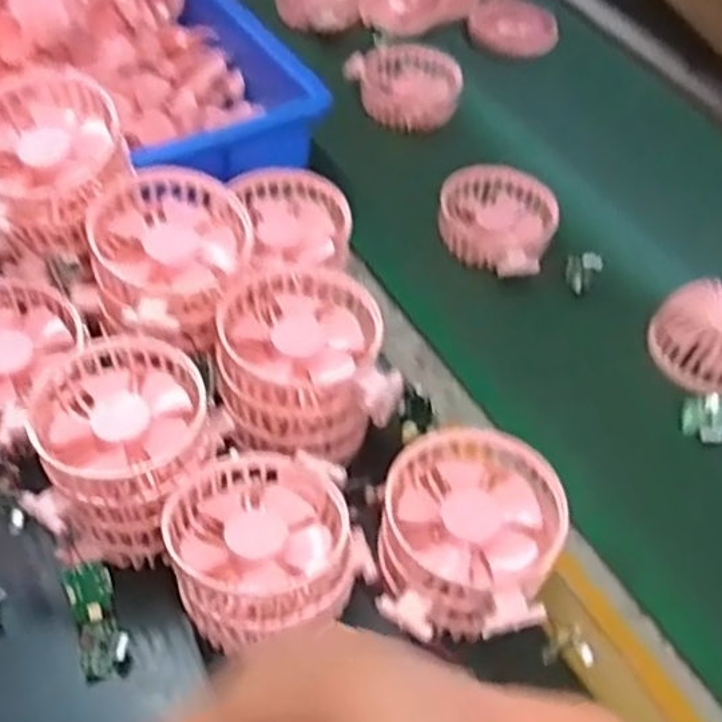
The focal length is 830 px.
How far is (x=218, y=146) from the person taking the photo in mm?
643

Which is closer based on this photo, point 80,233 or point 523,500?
point 523,500

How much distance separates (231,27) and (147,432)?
0.485 m

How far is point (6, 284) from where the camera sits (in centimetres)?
50.8

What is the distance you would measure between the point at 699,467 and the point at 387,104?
447 mm

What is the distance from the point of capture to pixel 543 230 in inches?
26.49

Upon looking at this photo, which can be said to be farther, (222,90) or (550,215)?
(222,90)

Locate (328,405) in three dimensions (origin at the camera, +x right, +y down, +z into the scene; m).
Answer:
(-0.018, 0.026, 0.451)

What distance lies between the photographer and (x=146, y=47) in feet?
2.417

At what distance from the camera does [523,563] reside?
1.421ft

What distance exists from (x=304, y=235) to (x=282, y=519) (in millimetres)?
216

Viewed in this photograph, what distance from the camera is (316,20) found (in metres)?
0.882

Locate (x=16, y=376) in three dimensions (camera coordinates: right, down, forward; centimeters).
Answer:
(-20.3, 1.0, 47.8)

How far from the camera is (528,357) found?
0.893 metres

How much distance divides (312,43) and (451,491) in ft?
2.134

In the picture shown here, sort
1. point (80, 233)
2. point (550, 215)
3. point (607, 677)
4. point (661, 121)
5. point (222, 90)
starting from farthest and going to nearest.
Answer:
point (661, 121), point (222, 90), point (550, 215), point (80, 233), point (607, 677)

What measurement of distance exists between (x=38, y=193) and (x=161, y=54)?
0.317 meters

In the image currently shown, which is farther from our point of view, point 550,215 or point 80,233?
point 550,215

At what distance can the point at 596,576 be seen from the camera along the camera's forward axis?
1.533 ft

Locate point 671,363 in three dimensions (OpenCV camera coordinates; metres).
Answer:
(0.220, 0.005, 0.617)

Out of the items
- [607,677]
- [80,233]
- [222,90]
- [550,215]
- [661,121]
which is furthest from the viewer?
[661,121]

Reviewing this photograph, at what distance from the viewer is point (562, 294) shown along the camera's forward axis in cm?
87.7

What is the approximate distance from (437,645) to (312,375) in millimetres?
162
